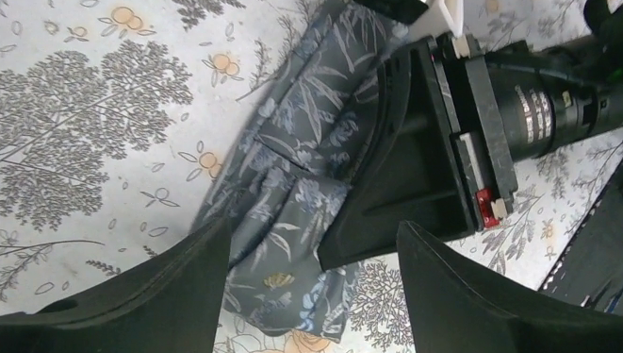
Prompt: So how far away from us is the surface at (157, 226) in this picture?
(A) 439 mm
(B) 225 mm
Response: B

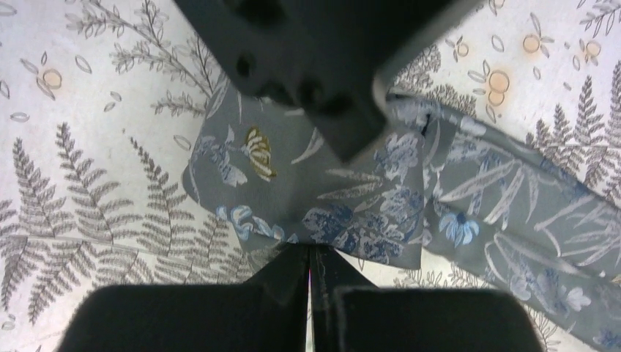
Prompt: So how far away from us is the surface at (134, 136) in this picture?
(A) 139 mm
(B) 282 mm
Response: A

